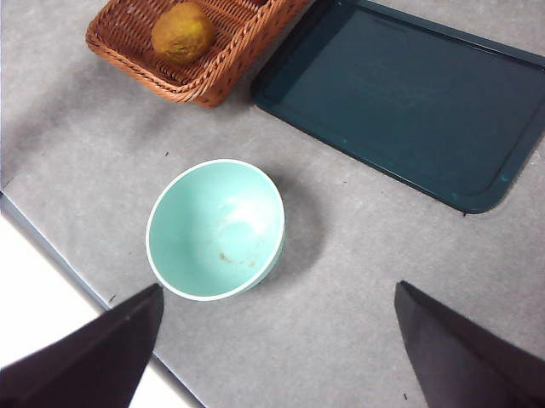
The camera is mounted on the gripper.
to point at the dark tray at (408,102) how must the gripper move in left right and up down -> 12.2 cm to the right and 2.9 cm up
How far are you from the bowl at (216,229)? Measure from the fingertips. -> 24.8 cm
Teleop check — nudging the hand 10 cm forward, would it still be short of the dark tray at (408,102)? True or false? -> true
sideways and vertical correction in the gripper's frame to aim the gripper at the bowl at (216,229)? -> 6.0 cm to the left and 8.4 cm down
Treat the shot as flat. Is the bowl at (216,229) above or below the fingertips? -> above
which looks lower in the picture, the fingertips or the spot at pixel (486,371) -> the spot at pixel (486,371)
